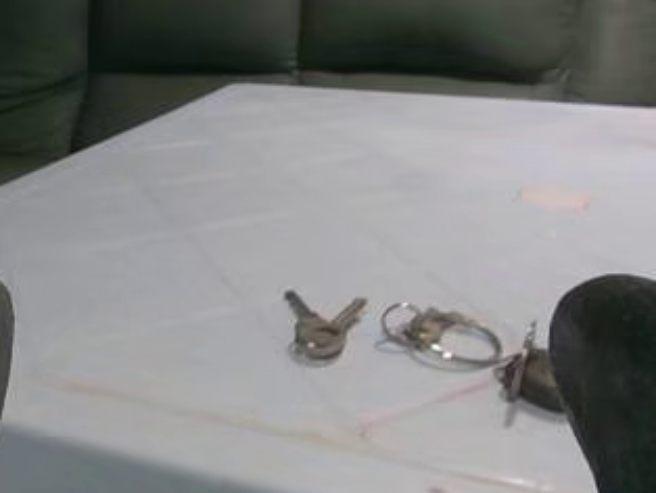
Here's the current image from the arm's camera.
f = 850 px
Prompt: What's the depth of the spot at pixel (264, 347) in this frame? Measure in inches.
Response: 15.1 in

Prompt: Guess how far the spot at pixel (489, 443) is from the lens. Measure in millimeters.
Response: 324 mm

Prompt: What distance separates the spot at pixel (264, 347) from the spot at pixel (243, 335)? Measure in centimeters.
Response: 1.5 cm

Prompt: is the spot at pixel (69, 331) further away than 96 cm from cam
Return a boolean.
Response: false

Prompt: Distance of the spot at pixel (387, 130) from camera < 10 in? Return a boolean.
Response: false

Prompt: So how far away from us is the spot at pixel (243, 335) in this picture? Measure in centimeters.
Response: 39.2 cm

